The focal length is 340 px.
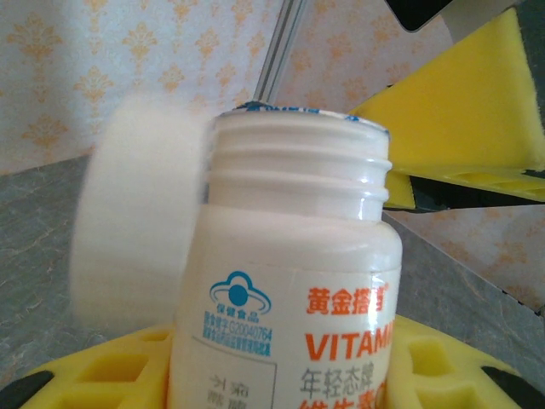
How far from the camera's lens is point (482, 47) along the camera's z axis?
0.070 meters

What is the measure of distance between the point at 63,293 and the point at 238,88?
0.565 metres

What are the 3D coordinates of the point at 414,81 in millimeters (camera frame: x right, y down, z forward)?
(34, -29, 78)

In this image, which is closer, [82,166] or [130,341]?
[130,341]

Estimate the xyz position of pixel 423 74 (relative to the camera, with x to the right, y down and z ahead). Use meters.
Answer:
(0.036, -0.030, 0.076)

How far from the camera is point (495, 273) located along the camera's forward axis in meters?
0.666

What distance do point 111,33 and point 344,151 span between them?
1.692 feet

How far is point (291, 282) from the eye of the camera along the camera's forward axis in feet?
0.172

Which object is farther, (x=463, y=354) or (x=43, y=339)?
(x=43, y=339)

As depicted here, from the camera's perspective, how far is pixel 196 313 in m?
0.059

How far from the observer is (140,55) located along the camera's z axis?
513 mm

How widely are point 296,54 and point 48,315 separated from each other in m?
0.675

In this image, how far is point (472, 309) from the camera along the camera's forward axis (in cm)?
52.8

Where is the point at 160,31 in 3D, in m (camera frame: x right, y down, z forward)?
(-0.167, -0.268, 0.515)

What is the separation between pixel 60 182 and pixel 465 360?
19.88 inches

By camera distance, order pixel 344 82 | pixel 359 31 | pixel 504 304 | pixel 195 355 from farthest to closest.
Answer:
pixel 344 82 → pixel 359 31 → pixel 504 304 → pixel 195 355

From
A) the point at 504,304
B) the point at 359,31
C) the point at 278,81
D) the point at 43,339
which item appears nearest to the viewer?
the point at 43,339

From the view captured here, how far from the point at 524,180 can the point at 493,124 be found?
0.021 m

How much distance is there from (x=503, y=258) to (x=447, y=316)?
251 mm

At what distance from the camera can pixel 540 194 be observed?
9.8cm

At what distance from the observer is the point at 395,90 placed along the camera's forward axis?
0.080 meters

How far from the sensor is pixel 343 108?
727 millimetres
